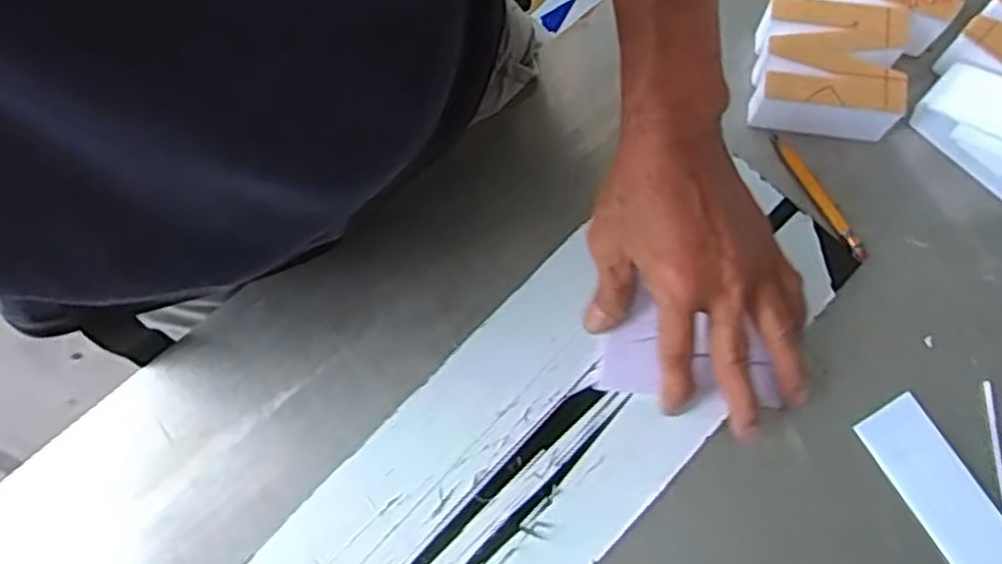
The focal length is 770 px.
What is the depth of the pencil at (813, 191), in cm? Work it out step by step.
Edge pixels: (775, 136), (863, 261)
True size across the view ≈ 9.5 cm
Apparent size = sqrt((863 - 775)^2 + (261 - 136)^2) = 153 px
Distance = focal length * true size / apparent size = 770 * 9.5 / 153 = 47.8 cm
